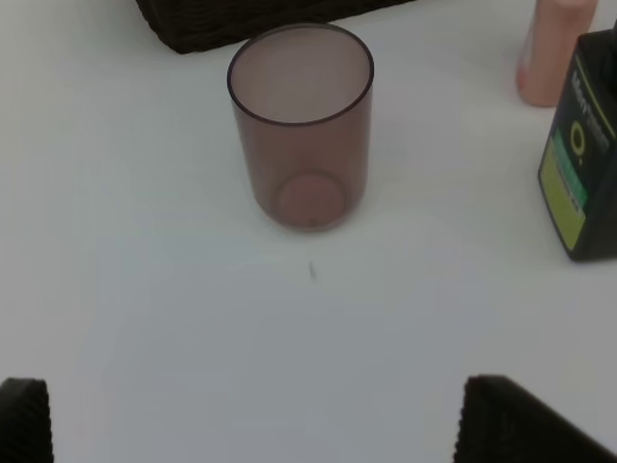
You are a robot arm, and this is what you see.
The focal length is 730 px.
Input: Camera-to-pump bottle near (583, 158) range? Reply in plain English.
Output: Estimated at 32.6 cm.
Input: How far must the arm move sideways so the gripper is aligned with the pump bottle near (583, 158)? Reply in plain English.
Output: Maybe 15.0 cm to the right.
